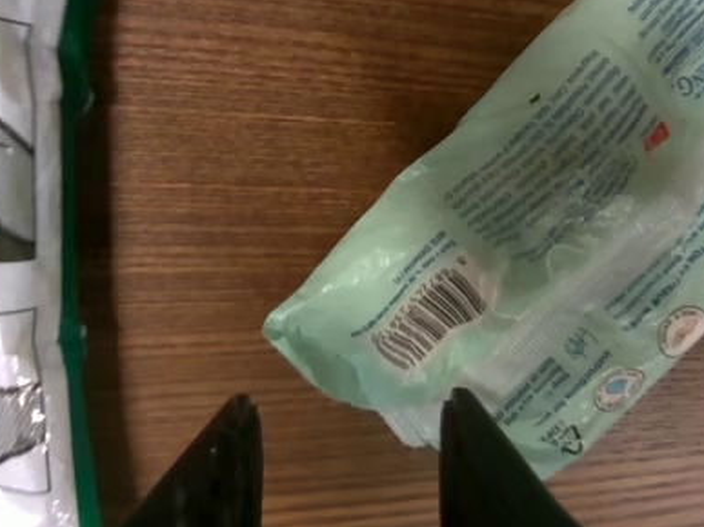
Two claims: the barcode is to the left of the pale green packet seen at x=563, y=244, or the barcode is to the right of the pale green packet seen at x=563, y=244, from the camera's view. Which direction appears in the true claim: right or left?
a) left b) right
a
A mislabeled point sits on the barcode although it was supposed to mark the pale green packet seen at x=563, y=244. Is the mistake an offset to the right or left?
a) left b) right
a
